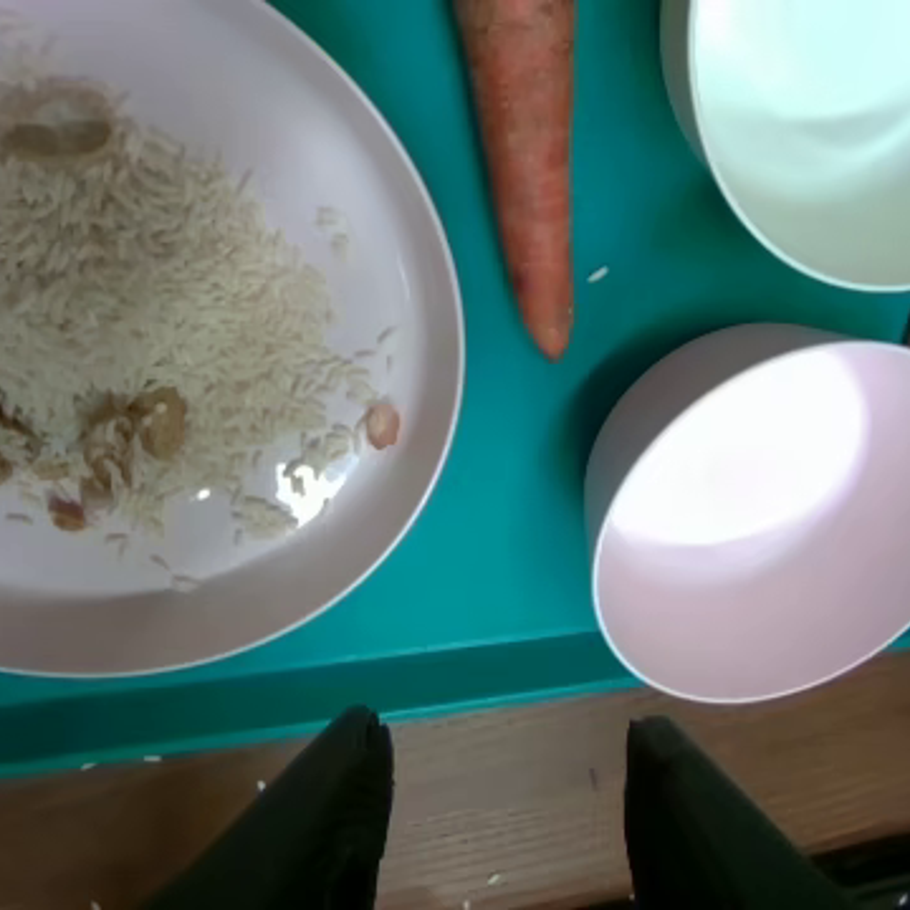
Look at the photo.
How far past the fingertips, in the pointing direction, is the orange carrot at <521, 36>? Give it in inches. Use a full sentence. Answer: To be level with the orange carrot at <521, 36>, the gripper must still advance 4.9 in.
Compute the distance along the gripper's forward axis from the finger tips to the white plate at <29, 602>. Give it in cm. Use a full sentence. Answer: The along-axis distance from the fingertips to the white plate at <29, 602> works out to 11.9 cm.
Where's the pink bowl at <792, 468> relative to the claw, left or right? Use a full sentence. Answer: With respect to the fingers, the pink bowl at <792, 468> is located on the right.
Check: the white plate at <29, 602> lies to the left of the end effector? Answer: yes
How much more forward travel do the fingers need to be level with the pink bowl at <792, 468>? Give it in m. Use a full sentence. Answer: The along-axis distance from the fingertips to the pink bowl at <792, 468> works out to 0.171 m.
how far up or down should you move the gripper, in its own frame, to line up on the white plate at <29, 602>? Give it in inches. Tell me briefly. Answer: It's 2.6 in down.
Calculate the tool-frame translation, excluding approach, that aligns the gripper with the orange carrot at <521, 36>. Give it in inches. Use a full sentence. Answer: It's 0.1 in to the right and 3.0 in up in the gripper's frame.
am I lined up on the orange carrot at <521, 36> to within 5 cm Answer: no
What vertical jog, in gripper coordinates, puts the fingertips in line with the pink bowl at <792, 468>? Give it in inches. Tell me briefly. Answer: It's 2.0 in down in the gripper's frame.
